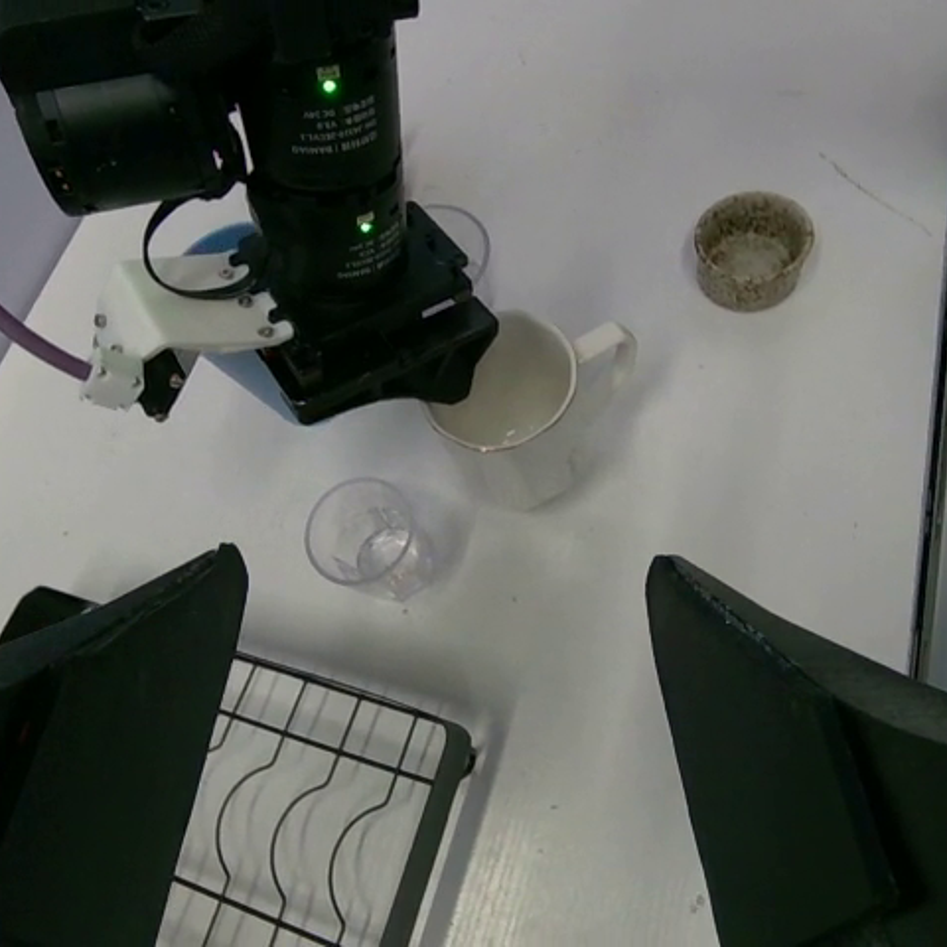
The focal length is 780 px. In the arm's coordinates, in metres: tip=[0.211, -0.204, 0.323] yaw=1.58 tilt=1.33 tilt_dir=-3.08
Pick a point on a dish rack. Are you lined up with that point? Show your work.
Dish rack: pixel (332, 780)
Where the gripper would land, going straight down: (595, 751)
Offset right in the image ≈ -0.151 m
Offset up in the image ≈ -0.014 m
Image right, in the arm's axes = (cos(yaw), sin(yaw)) = (cos(1.58), sin(1.58)) = (-0.009, 1.000)
Image up, in the arm's axes = (-sin(yaw), cos(yaw)) = (-1.000, -0.009)
Move = offset right × image right + offset up × image up = -0.151 × (-0.009, 1.000) + (-0.014) × (-1.000, -0.009) = (0.015, -0.151) m
New position = tip + move = (0.211, -0.204) + (0.015, -0.151) = (0.226, -0.355) m
Length of the move = √(0.015² + (-0.151)²) = 0.152 m
Lined up (within 0.02 m)? 0.152 ≥ 0.02, so no
